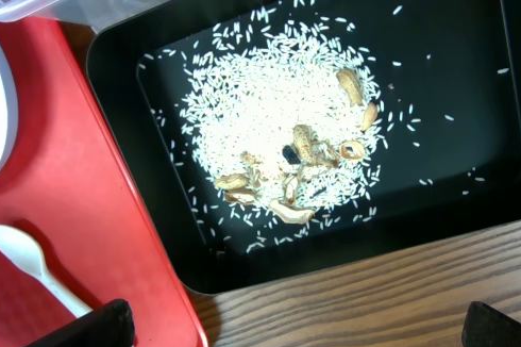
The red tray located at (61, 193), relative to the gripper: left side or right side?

Left.

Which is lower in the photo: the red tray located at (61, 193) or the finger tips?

The finger tips.

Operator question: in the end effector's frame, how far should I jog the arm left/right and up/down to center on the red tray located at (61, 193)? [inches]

7.7 in left, then 1.8 in down.

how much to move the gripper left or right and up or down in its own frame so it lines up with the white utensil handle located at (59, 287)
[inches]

8.1 in left, then 5.0 in down.

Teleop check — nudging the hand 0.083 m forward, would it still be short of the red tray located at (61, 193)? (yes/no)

Yes.

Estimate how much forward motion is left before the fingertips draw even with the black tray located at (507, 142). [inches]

About 6.2 in.

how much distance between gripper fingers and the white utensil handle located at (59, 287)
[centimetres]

About 28.9 cm.

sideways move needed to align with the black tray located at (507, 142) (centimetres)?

14.4 cm right.

